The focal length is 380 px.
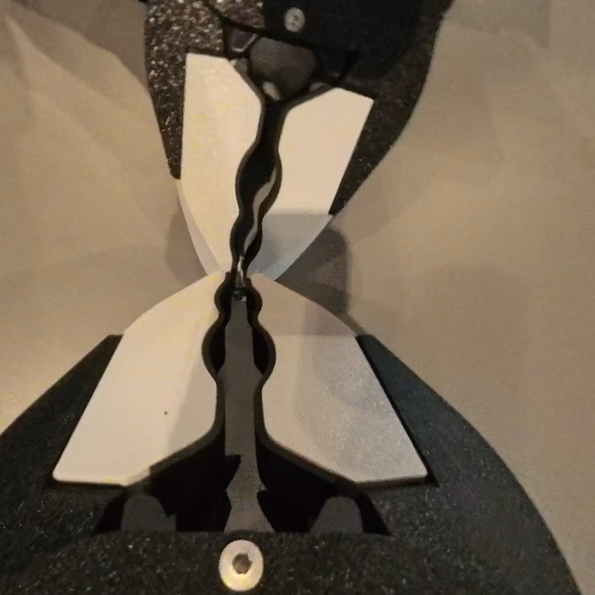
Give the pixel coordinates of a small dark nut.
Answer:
(239, 294)

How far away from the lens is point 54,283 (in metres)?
0.152

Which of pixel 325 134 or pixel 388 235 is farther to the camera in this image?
pixel 388 235

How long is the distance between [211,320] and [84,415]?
39mm

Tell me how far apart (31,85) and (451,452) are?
0.731 feet

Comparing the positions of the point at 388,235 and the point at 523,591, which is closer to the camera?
the point at 523,591

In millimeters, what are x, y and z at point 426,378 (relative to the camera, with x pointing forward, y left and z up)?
(197, -62, -40)

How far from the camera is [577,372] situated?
223mm

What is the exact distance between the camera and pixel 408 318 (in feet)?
0.659

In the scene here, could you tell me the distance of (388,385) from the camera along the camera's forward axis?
84mm

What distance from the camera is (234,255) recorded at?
15.1cm

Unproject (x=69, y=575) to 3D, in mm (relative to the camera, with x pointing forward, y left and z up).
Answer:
(43, 29, -35)

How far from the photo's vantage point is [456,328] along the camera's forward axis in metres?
0.208

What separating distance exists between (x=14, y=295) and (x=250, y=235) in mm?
109

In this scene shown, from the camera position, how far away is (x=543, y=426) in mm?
211

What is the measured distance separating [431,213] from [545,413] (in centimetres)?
11.8

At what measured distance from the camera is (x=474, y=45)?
0.251m
